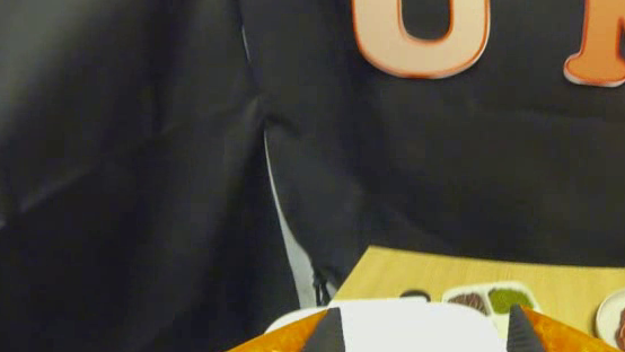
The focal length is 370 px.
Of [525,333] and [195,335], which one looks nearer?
[525,333]

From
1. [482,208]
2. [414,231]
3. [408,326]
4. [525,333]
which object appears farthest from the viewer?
[414,231]

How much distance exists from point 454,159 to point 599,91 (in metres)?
0.326

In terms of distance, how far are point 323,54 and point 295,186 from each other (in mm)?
427

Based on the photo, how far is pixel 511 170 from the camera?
607 mm

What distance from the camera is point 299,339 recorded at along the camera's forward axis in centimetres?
12.6

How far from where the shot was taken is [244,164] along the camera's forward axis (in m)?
0.934

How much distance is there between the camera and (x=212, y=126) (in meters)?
0.822

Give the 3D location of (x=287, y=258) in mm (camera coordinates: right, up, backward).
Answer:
(-93, -302, -1154)

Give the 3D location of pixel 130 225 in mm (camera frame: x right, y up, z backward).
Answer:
(-361, -102, -630)

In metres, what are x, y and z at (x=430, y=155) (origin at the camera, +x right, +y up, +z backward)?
(0.241, 0.049, -0.712)

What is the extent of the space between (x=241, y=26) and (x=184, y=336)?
852 millimetres

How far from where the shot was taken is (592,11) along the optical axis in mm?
390

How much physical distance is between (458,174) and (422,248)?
25.4 centimetres

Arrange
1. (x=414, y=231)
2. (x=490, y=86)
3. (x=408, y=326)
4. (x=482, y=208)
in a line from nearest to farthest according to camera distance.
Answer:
(x=408, y=326) → (x=490, y=86) → (x=482, y=208) → (x=414, y=231)

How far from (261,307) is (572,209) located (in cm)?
90.1

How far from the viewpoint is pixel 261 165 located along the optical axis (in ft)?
3.268

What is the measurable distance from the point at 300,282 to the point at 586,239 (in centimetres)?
92.6

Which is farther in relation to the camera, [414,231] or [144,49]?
[414,231]

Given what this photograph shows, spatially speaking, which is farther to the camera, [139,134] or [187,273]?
[187,273]

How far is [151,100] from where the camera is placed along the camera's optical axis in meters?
0.659

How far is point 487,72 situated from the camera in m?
0.561

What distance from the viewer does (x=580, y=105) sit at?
47.3cm
